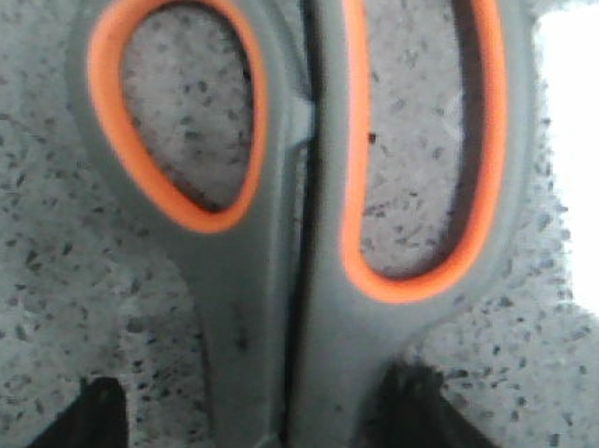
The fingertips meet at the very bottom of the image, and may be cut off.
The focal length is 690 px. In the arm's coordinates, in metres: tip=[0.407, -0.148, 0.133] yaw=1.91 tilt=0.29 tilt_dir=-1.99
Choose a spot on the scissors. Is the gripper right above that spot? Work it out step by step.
Scissors: pixel (298, 367)
Spot straight below the gripper: (268, 413)
Error right in the picture ≈ 0.005 m
Error up in the picture ≈ 0.008 m
Picture right, in the arm's axes = (cos(yaw), sin(yaw)) = (cos(1.91), sin(1.91)) = (-0.333, 0.943)
Picture up, in the arm's axes = (-sin(yaw), cos(yaw)) = (-0.943, -0.333)
Move = error right × picture right + error up × picture up = 0.005 × (-0.333, 0.943) + 0.008 × (-0.943, -0.333) = (-0.009, 0.002) m
New position = tip + move = (0.407, -0.148) + (-0.009, 0.002) = (0.398, -0.146) m
Length of the move = √((-0.009)² + 0.002²) = 0.009 m
Lined up (within 0.02 m)? 0.009 < 0.02, so yes
